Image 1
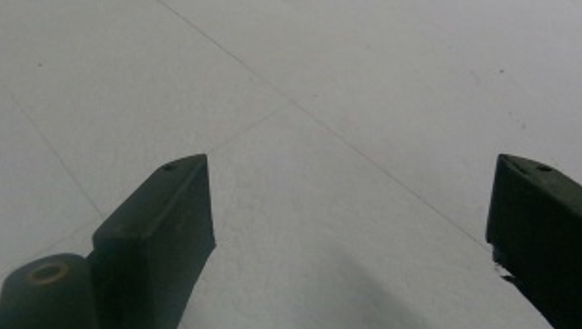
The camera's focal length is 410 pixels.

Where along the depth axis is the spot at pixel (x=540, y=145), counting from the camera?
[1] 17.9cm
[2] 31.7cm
1
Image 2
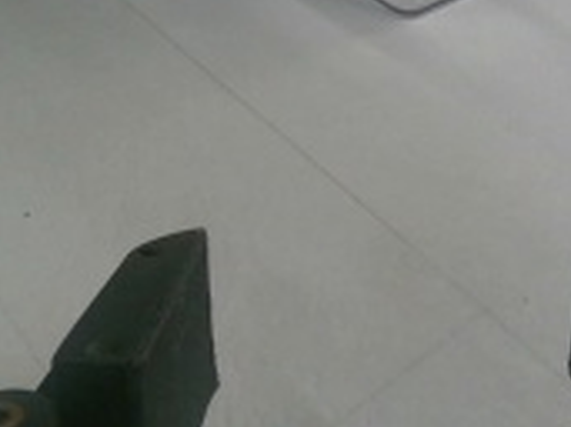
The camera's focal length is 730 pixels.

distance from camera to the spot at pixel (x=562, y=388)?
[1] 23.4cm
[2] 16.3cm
2
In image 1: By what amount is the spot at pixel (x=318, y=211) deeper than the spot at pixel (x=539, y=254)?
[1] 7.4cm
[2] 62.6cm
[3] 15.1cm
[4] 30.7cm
1
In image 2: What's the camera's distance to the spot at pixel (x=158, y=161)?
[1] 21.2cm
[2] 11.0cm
1
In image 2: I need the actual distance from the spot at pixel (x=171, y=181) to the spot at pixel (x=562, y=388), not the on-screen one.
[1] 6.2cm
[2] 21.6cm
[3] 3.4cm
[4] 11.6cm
4
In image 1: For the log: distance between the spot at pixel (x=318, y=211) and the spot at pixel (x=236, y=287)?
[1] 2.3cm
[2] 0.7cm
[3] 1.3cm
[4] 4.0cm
4
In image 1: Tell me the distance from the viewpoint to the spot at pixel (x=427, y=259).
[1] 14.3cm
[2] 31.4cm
1
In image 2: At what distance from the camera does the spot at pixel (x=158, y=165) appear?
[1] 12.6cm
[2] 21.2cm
2
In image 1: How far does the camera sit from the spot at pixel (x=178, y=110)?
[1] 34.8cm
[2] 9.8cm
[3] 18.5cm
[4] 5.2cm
3
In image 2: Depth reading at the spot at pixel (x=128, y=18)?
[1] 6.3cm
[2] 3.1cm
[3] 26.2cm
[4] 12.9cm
3
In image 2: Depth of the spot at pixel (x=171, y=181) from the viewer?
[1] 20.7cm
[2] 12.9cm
1
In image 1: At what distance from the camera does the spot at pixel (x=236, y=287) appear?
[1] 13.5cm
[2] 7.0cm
1
